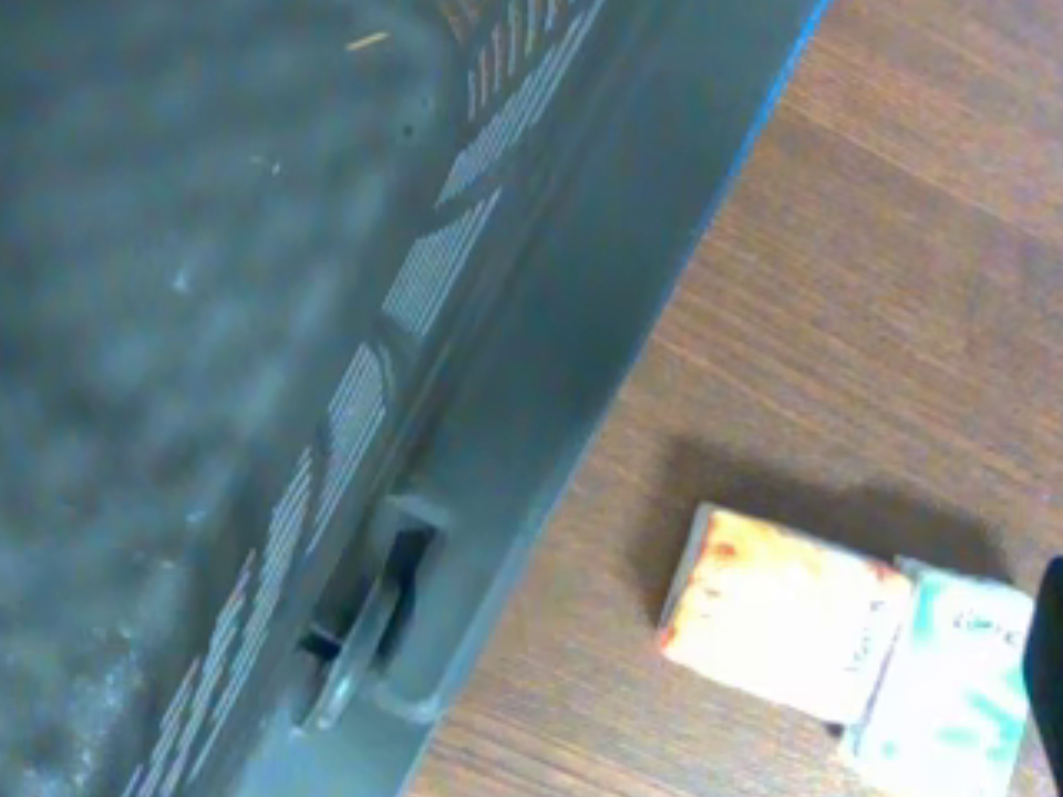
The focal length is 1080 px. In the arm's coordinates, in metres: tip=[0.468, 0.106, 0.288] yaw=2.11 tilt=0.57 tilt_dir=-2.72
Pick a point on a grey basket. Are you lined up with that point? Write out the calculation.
Grey basket: pixel (104, 310)
Going straight down, the gripper lands at: (446, 427)
Offset right in the image ≈ -0.117 m
Offset up in the image ≈ 0.040 m
Image right, in the arm's axes = (cos(yaw), sin(yaw)) = (cos(2.11), sin(2.11)) = (-0.513, 0.858)
Image up, in the arm's axes = (-sin(yaw), cos(yaw)) = (-0.858, -0.513)
Move = offset right × image right + offset up × image up = -0.117 × (-0.513, 0.858) + 0.040 × (-0.858, -0.513) = (0.026, -0.121) m
Target = tip + move = (0.468, 0.106) + (0.026, -0.121) = (0.494, -0.015) m
Distance to move = √(0.026² + (-0.121)²) = 0.124 m
Lined up (within 0.02 m)? 0.124 ≥ 0.02, so no
